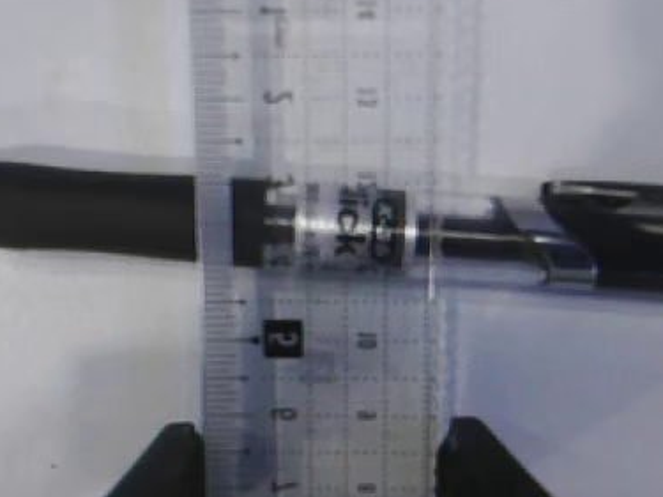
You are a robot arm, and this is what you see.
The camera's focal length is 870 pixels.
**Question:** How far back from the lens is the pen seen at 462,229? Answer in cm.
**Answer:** The pen seen at 462,229 sits about 11.0 cm away.

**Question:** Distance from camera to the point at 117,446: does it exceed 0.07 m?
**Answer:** yep

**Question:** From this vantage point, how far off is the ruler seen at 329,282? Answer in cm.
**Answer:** About 10.9 cm from the camera.

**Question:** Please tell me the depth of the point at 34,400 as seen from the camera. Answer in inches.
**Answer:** Roughly 4.9 in from the viewpoint.

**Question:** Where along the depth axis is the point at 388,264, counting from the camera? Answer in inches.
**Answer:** 4.3 in.

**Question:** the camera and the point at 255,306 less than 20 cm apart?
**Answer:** yep

